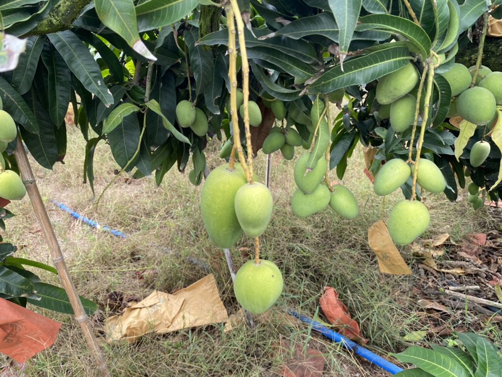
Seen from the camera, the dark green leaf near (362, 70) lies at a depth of 95.5 cm.
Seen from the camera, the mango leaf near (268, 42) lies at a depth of 103.5 cm.
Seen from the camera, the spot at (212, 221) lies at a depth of 89.7 cm.
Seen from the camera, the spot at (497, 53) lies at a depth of 119.4 cm.
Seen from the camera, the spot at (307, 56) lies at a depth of 103.6 cm.
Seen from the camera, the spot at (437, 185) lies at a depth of 96.7 cm.
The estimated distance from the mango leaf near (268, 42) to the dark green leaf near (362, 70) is 19.0 cm.
